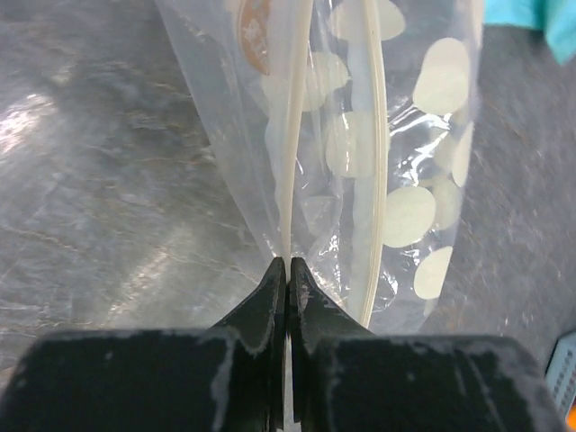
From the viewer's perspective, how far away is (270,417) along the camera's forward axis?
66 millimetres

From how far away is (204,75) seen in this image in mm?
201

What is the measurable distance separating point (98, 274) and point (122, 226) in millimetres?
32

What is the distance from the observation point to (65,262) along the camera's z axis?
195 mm

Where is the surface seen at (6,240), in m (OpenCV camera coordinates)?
(-0.148, 0.013, 0.180)

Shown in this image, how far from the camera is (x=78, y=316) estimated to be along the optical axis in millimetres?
207

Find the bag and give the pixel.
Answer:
(396,171)

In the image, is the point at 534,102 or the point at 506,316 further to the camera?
the point at 506,316

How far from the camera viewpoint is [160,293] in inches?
8.99

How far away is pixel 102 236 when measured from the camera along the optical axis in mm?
201

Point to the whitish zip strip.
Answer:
[292,135]

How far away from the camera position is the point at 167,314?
0.235 metres

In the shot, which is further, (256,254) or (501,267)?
(501,267)

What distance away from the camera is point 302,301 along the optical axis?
0.095 m

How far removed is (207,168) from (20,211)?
0.100m

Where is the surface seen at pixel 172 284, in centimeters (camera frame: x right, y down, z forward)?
(-8.0, 4.6, 23.0)

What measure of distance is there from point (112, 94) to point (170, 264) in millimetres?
105

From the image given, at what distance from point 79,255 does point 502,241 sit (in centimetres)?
43.4

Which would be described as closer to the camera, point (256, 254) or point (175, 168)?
point (175, 168)
